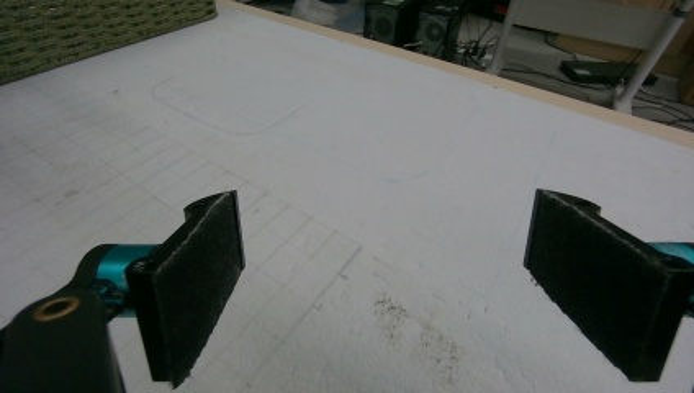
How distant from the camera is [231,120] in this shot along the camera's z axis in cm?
31.1

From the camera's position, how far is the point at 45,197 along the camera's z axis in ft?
0.77

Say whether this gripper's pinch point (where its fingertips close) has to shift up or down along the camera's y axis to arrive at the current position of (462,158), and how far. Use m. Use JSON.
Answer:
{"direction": "up", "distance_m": 0.037}

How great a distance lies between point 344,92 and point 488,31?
2.38 metres

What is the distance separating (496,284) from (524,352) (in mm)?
39

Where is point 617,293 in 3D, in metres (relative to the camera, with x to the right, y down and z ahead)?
(0.054, 0.019, 0.070)

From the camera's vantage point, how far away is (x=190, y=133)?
295 mm

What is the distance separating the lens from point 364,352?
170mm

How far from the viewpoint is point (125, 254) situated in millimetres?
73

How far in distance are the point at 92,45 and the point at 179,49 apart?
0.09m

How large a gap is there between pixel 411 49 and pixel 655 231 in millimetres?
1625

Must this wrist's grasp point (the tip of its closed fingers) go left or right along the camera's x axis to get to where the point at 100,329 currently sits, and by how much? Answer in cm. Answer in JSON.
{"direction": "left", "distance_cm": 4.4}

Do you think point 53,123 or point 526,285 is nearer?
point 526,285

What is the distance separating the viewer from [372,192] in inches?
9.87

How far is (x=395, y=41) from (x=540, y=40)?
1.29 m

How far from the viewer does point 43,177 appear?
0.25 m

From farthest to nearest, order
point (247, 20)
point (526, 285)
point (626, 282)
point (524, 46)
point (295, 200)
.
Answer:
point (524, 46)
point (247, 20)
point (295, 200)
point (526, 285)
point (626, 282)

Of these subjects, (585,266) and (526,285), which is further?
(526,285)

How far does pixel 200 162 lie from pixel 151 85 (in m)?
0.14

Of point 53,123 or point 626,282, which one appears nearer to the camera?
point 626,282

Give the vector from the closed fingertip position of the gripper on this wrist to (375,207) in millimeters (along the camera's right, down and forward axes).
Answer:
(11, 1, 128)

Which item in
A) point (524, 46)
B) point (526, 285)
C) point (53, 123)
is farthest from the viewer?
point (524, 46)

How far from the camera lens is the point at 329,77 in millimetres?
375

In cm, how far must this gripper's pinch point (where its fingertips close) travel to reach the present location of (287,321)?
9.7

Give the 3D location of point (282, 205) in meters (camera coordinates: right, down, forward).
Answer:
(-0.043, 0.006, 0.239)

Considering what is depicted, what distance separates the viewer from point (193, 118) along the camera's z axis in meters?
0.31

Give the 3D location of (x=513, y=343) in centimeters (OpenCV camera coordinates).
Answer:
(8.3, 7.3, 17.6)
